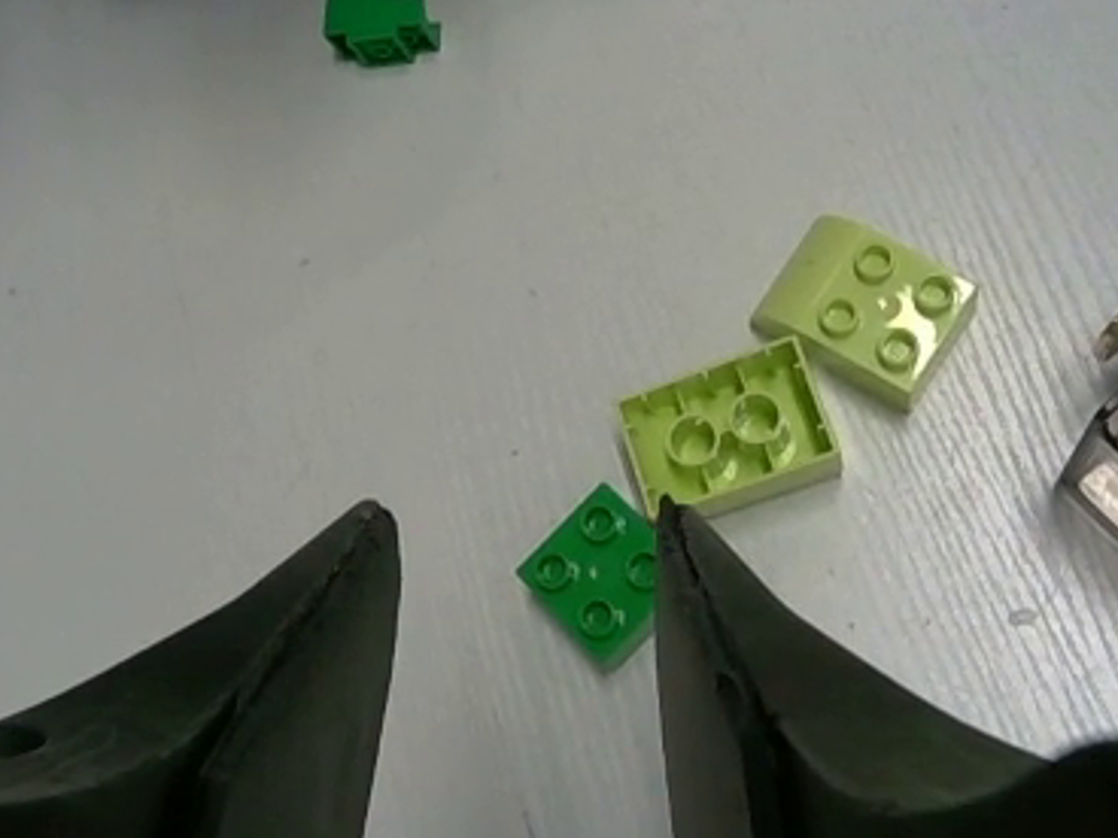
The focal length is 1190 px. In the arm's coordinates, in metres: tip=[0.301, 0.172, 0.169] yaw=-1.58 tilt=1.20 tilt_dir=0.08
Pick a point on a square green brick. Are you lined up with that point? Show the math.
Square green brick: pixel (590, 572)
Going straight down, the gripper lands at: (692, 653)
Error right in the image ≈ -0.022 m
Error up in the image ≈ 0.018 m
Image right, in the arm's axes = (cos(yaw), sin(yaw)) = (cos(-1.58), sin(-1.58)) = (-0.009, -1.000)
Image up, in the arm's axes = (-sin(yaw), cos(yaw)) = (1.000, -0.009)
Move = error right · image right + error up · image up = -0.022 · (-0.009, -1.000) + 0.018 · (1.000, -0.009) = (0.018, 0.022) m
Goal = tip + move = (0.301, 0.172) + (0.018, 0.022) = (0.319, 0.194) m
Distance to move = √(0.018² + 0.022²) = 0.028 m
Lined up (within 0.02 m)? 0.028 ≥ 0.02, so no
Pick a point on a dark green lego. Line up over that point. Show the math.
Dark green lego: pixel (375, 25)
Going straight down, the gripper lands at: (692, 653)
Error right in the image ≈ -0.088 m
Error up in the image ≈ 0.181 m
Image right, in the arm's axes = (cos(yaw), sin(yaw)) = (cos(-1.58), sin(-1.58)) = (-0.009, -1.000)
Image up, in the arm's axes = (-sin(yaw), cos(yaw)) = (1.000, -0.009)
Move = error right · image right + error up · image up = -0.088 · (-0.009, -1.000) + 0.181 · (1.000, -0.009) = (0.182, 0.086) m
Goal = tip + move = (0.301, 0.172) + (0.182, 0.086) = (0.483, 0.258) m
Distance to move = √(0.182² + 0.086²) = 0.201 m
Lined up to begin with (within 0.02 m)? 0.201 ≥ 0.02, so no
